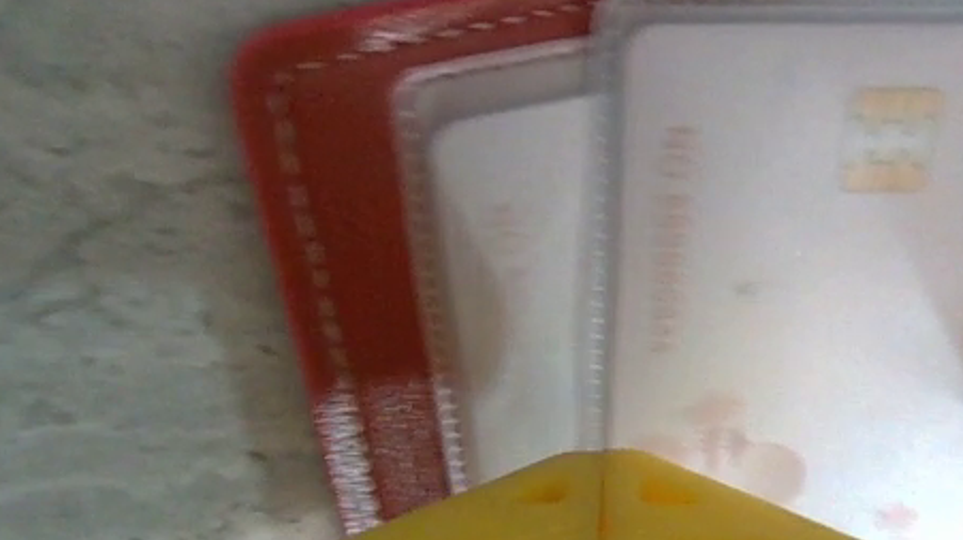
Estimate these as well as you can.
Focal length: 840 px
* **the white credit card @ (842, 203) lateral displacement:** right: 23 millimeters
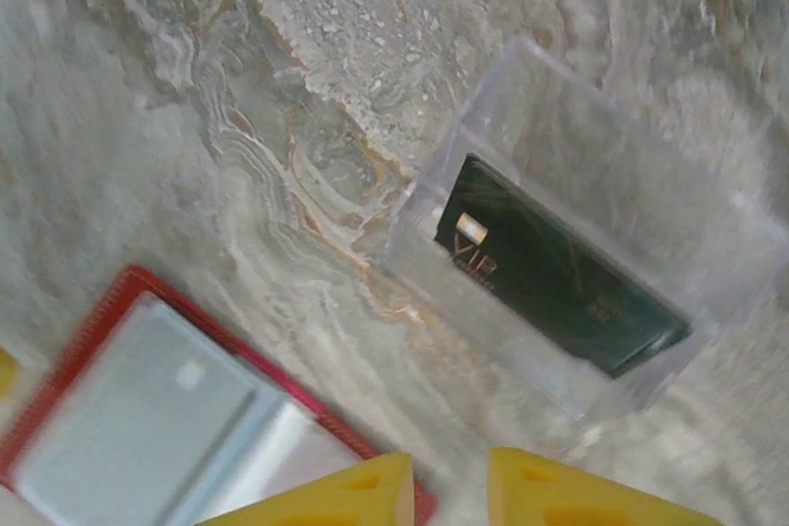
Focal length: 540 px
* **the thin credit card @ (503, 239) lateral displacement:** right: 19 millimeters
